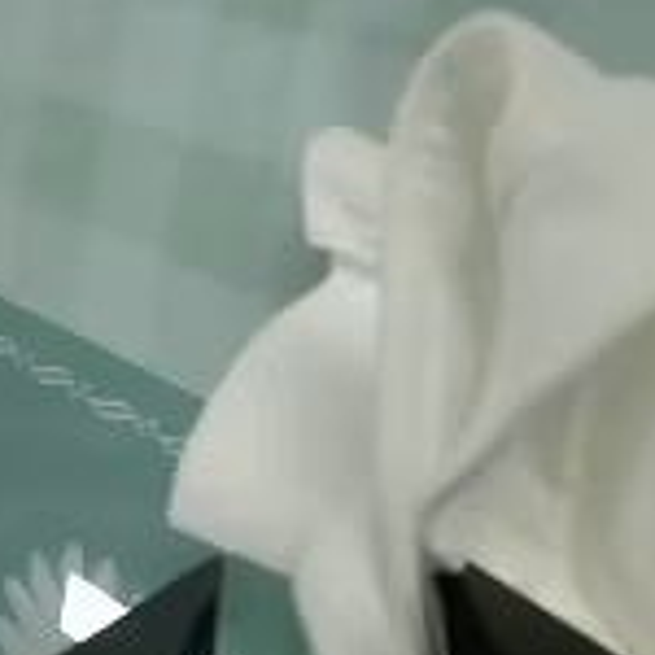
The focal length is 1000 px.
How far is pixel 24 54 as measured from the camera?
359 millimetres

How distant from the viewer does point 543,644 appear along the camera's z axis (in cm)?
14.8

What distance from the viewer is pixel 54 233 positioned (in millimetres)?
356

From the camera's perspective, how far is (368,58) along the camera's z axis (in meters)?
0.269

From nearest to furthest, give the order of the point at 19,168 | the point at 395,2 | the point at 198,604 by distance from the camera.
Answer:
1. the point at 198,604
2. the point at 395,2
3. the point at 19,168

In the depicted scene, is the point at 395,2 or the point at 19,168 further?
the point at 19,168

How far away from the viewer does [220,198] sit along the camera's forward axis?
30.4cm

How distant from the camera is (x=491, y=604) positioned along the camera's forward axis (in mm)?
165

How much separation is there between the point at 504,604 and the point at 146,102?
0.215 metres

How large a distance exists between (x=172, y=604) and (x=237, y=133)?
0.170 m

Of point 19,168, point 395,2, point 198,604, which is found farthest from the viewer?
point 19,168

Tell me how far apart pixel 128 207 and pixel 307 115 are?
0.079 m

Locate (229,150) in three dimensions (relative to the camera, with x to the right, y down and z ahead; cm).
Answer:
(-2.9, -5.2, 30.1)

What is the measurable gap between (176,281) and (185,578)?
0.510ft

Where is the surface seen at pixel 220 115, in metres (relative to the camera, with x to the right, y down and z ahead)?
(-0.032, -0.063, 0.303)

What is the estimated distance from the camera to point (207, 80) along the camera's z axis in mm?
305

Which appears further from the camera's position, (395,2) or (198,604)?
(395,2)

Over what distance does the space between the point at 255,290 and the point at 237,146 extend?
43 millimetres

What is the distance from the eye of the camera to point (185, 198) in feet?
1.029

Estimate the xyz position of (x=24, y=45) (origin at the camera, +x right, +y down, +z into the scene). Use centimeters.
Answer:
(-10.7, -9.9, 35.9)

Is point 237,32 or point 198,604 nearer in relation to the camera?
point 198,604

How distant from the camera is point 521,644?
14.9 centimetres
